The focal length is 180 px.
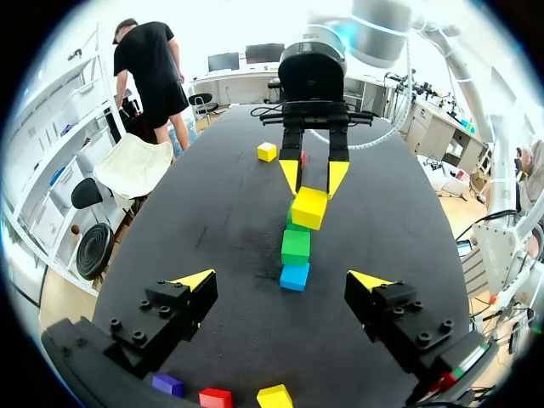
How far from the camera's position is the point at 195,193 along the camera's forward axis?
330 mm

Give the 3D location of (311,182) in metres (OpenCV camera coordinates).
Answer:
(0.061, -0.050, 0.346)

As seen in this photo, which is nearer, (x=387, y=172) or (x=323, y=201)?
(x=323, y=201)

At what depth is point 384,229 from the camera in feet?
0.886

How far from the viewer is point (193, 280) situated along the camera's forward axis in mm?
84

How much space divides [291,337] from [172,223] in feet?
0.885

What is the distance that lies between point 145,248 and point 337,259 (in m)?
0.321

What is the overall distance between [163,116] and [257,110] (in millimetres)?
941

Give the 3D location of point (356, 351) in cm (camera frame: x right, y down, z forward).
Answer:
(9.5, 17.9, 15.4)

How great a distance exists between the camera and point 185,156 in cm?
42.1

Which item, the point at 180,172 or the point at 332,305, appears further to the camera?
the point at 180,172

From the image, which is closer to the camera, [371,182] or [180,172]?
[371,182]

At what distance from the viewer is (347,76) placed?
71.90 inches

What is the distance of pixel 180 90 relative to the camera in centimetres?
96.9

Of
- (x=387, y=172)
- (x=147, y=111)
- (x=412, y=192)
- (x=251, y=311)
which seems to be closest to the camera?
(x=251, y=311)

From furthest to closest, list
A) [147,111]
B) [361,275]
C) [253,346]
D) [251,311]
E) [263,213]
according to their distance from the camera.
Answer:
[147,111] → [263,213] → [251,311] → [253,346] → [361,275]

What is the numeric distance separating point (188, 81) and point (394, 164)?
3.006 meters

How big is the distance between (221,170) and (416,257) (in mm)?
422

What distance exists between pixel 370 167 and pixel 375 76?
2.739 m

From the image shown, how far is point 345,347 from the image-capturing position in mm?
161

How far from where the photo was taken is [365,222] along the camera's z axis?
0.282 metres

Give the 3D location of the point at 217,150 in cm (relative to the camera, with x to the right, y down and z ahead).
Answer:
(-16.5, -15.2, 43.2)

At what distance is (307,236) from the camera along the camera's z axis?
20.2cm
